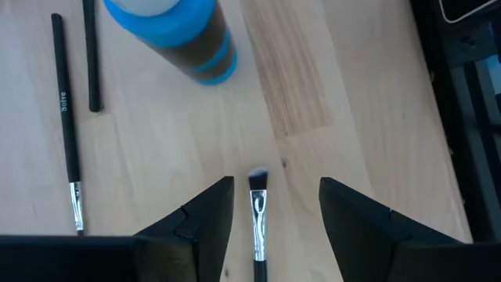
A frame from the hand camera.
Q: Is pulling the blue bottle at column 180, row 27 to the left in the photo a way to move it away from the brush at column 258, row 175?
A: yes
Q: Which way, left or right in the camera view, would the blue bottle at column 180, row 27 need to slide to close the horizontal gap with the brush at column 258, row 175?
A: right
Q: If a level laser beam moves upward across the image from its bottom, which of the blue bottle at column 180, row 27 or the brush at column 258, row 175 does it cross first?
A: the brush
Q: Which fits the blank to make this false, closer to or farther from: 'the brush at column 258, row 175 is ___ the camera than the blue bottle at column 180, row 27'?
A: closer to
